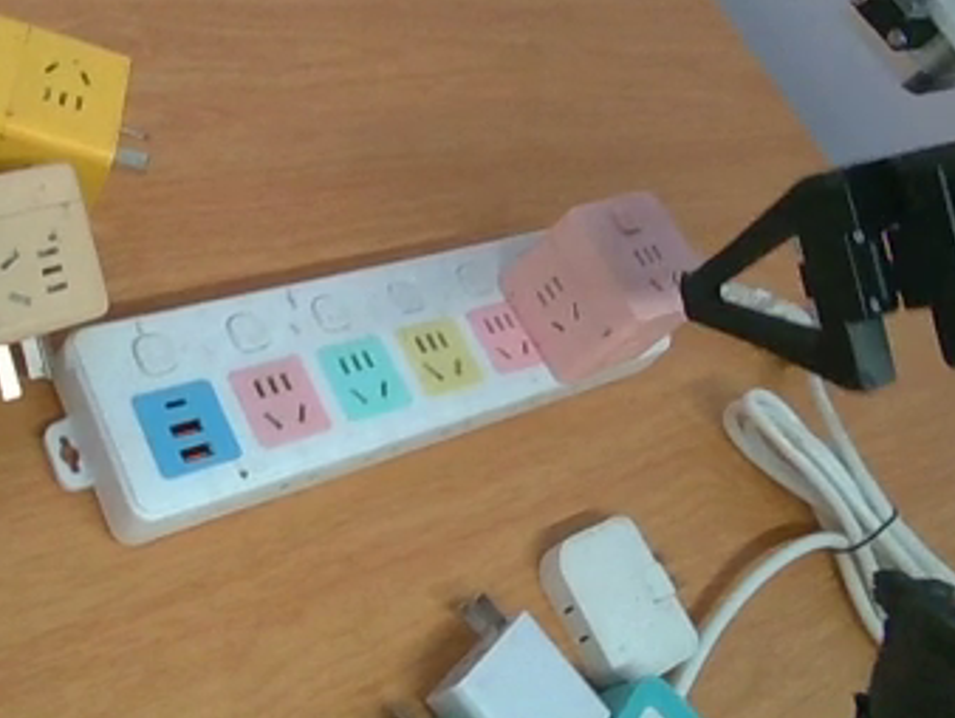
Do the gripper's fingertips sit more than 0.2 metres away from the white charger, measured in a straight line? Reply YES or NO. YES.
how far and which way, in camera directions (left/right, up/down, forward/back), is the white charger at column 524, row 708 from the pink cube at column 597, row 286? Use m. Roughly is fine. 0.04 metres left; 0.15 metres down; 0.07 metres back.
